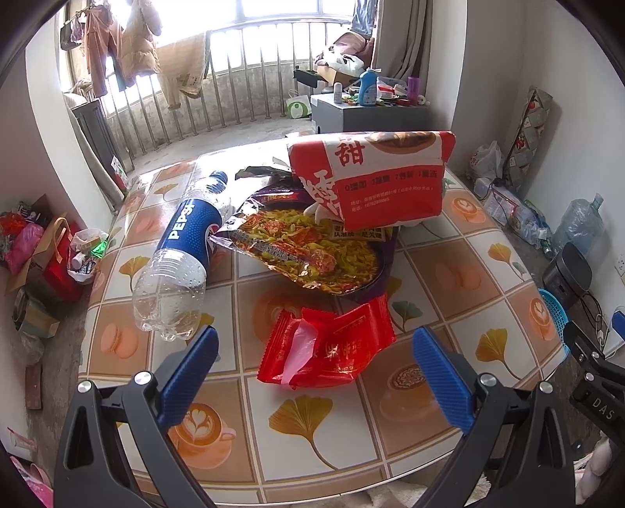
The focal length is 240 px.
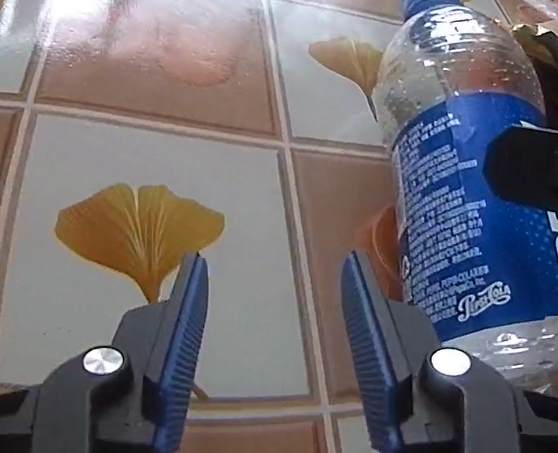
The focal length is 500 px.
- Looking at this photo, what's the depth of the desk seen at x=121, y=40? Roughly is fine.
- The depth is 19 centimetres.
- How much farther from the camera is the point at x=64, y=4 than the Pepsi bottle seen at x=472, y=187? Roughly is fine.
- About 6 centimetres further away.
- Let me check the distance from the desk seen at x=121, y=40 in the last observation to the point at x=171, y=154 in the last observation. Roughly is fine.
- ~6 centimetres
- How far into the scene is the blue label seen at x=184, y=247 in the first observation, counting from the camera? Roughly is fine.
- Approximately 22 centimetres.
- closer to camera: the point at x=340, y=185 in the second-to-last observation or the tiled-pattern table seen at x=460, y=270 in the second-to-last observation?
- The nearer one is the point at x=340, y=185 in the second-to-last observation.
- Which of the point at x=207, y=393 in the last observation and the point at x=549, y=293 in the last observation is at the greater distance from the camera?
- The point at x=207, y=393 in the last observation is the more distant one.
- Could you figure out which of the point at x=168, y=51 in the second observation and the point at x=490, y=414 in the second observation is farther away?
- The point at x=168, y=51 in the second observation is further.
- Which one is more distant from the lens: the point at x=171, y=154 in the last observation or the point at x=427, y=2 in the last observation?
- I'd go with the point at x=427, y=2 in the last observation.
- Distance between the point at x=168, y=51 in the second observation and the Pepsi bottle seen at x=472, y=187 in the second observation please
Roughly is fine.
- Roughly 14 centimetres in a straight line.
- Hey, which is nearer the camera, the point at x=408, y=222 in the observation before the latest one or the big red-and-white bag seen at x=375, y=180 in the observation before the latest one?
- The big red-and-white bag seen at x=375, y=180 in the observation before the latest one is nearer the lens.
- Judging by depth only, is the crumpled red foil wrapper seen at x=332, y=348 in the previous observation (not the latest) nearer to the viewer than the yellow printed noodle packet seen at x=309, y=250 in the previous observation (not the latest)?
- Yes
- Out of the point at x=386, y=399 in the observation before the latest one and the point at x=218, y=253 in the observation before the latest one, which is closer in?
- It's the point at x=386, y=399 in the observation before the latest one.
